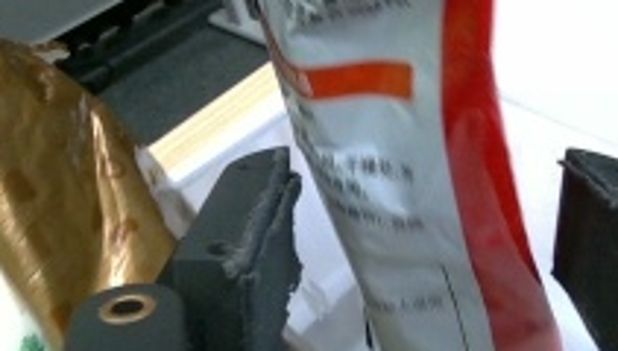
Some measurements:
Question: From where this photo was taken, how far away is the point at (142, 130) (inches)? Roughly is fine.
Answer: 63

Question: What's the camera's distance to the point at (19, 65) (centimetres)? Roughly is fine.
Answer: 14

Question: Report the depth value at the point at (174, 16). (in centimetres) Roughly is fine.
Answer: 198

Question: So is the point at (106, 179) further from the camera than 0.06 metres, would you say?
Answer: Yes

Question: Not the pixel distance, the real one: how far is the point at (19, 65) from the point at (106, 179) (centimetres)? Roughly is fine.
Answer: 3

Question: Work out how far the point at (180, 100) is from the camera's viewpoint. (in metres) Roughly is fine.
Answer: 1.64

